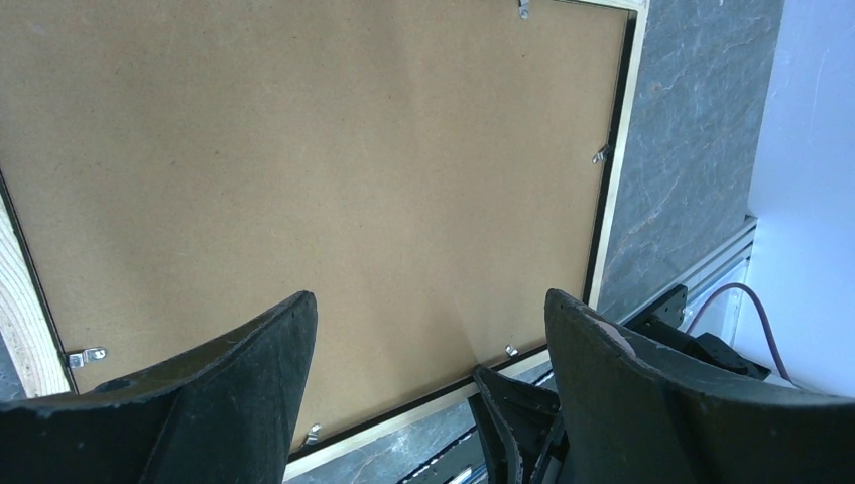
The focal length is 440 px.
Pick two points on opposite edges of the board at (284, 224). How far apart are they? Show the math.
True size ≈ 41.8 cm
Opposite edges: (22, 224), (592, 224)
Apparent size = 592 − 22 = 570 px
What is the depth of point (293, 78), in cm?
23.9
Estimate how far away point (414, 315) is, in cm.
34.6
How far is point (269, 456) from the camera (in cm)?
10.4
